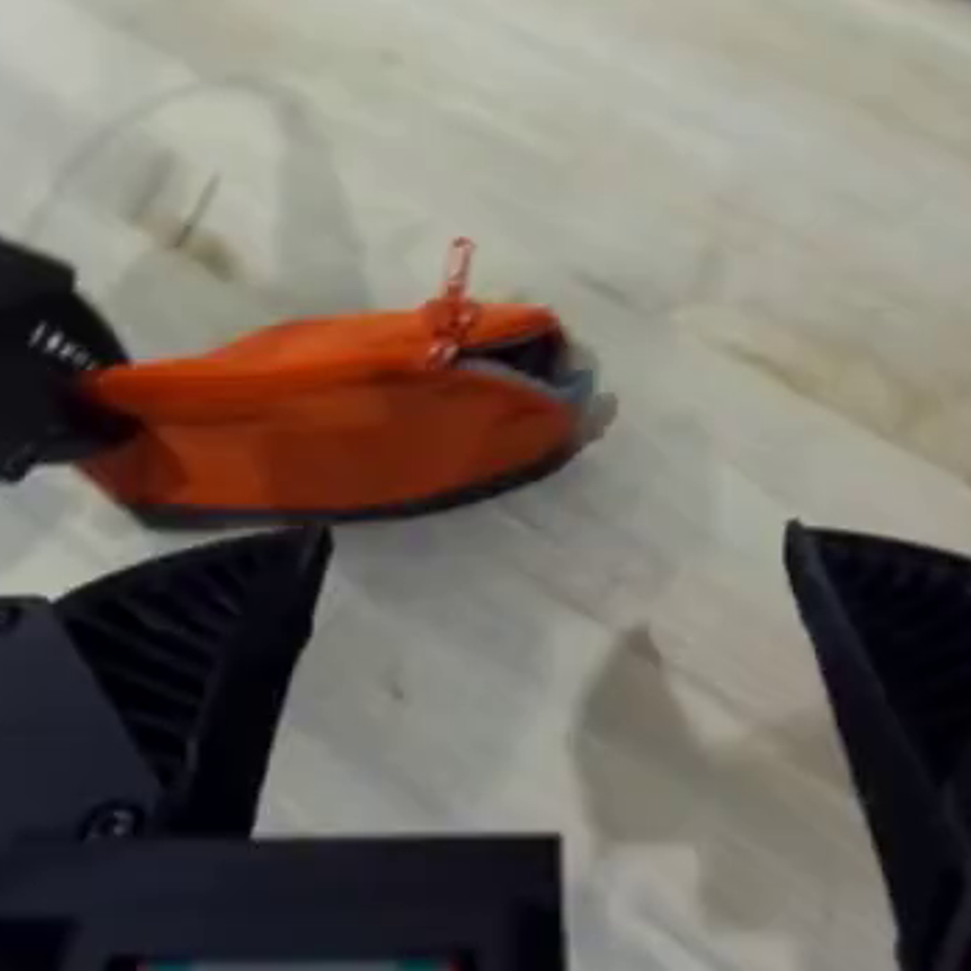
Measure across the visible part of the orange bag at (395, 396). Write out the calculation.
Actual size ≈ 21.6 cm
Opposite edges: (116, 497), (563, 336)
Size in the image = √((563 - 116)² + (497 - 336)²) = 475 px
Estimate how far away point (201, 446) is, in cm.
42.6
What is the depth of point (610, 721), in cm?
44.1
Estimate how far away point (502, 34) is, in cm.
52.6
